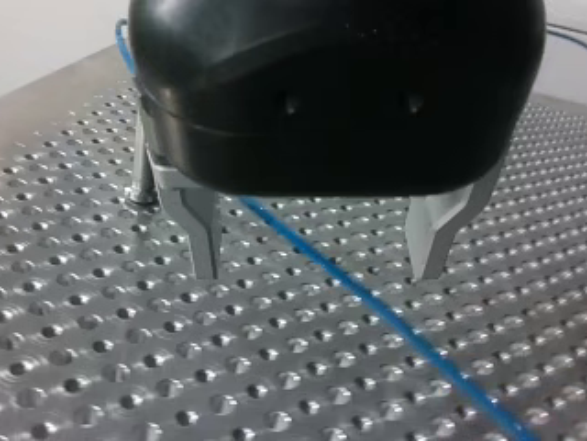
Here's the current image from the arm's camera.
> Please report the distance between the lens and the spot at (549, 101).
It's about 680 millimeters away.
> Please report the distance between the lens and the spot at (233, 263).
It's about 268 millimeters away.
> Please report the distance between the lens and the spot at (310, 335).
It's about 235 millimeters away.
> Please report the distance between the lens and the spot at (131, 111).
It's about 398 millimeters away.
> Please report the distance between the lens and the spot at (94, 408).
It's about 181 millimeters away.
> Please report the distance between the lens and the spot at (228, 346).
It's about 219 millimeters away.
